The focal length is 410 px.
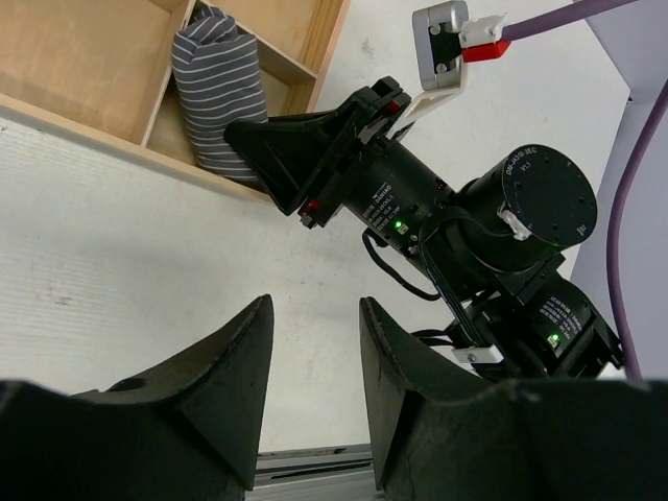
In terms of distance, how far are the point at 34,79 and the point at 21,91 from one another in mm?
11

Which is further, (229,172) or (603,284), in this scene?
(603,284)

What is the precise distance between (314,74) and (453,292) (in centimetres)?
20.7

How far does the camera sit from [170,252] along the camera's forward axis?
34.3 cm

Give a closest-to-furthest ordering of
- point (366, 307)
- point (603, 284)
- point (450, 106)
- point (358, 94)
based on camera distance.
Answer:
point (366, 307), point (358, 94), point (450, 106), point (603, 284)

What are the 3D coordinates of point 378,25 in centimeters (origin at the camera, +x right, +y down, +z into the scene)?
(4.8, -23.5, 41.8)

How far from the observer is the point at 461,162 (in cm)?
53.9

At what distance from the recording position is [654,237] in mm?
752

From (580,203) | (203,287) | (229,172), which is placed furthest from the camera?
(203,287)

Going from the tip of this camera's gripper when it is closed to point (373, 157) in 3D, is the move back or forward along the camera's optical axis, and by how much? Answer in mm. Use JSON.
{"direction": "forward", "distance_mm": 96}

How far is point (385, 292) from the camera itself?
1.660ft

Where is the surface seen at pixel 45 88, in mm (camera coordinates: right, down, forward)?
(-191, -111, 271)

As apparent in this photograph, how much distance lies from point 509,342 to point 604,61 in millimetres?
696

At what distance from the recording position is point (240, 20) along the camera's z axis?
335 mm

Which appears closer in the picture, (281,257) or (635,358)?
(635,358)

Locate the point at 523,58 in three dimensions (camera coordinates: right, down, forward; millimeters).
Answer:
(267, -274, 567)

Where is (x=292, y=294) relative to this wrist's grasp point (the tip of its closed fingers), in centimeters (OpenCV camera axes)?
(-3.5, 2.4, 27.5)

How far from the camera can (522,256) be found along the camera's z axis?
22.0 centimetres

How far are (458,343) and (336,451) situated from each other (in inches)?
12.65

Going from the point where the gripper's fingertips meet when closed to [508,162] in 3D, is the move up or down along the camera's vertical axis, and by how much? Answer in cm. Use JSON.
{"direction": "up", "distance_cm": 6.3}

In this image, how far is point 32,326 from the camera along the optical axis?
296 mm

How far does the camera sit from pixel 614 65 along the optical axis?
0.724 m

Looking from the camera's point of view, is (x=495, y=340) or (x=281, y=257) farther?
(x=281, y=257)

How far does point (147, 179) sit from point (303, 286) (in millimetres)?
184

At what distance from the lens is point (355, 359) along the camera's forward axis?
1.636ft

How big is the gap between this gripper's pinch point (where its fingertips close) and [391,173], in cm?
13.7

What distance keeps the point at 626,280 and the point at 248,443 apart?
88.8 cm
